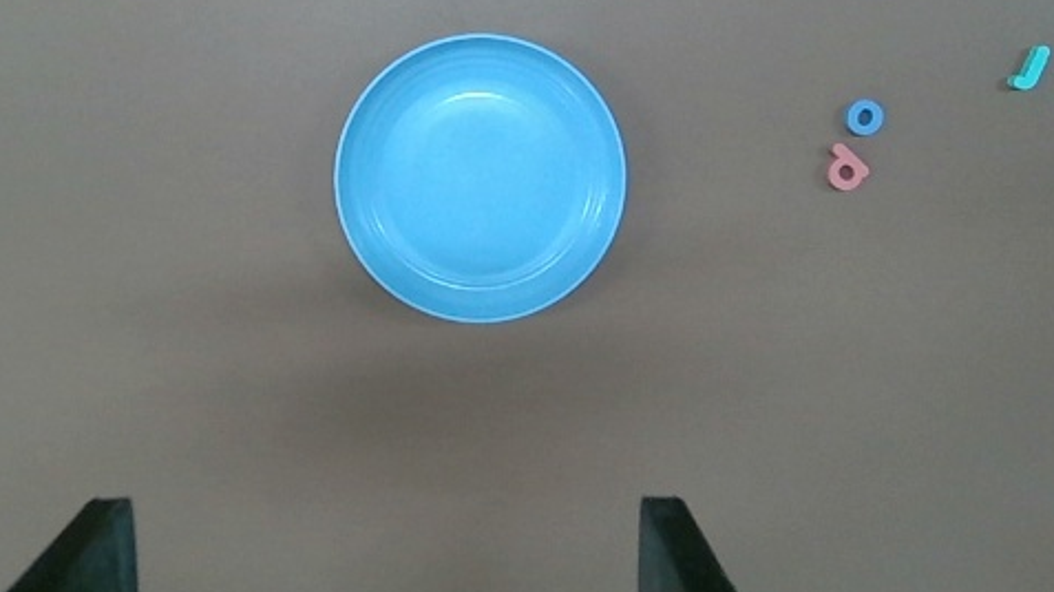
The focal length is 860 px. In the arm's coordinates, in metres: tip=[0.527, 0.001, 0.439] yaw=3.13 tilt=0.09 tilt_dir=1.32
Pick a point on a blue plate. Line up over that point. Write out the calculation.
Blue plate: pixel (480, 180)
Going straight down, the gripper lands at: (443, 171)
Gap right in the picture ~ 0.025 m
Gap up in the picture ~ -0.006 m
Picture right, in the arm's axes = (cos(yaw), sin(yaw)) = (cos(3.13), sin(3.13)) = (-1.000, 0.012)
Picture up, in the arm's axes = (-sin(yaw), cos(yaw)) = (-0.012, -1.000)
Move = gap right * picture right + gap up * picture up = 0.025 * (-1.000, 0.012) + (-0.006) * (-0.012, -1.000) = (-0.025, 0.006) m
Goal = tip + move = (0.527, 0.001) + (-0.025, 0.006) = (0.502, 0.007) m
Distance to move = sqrt((-0.025)**2 + 0.006**2) = 0.026 m
Lined up before moving (within 0.02 m)? 0.026 >= 0.02, so no
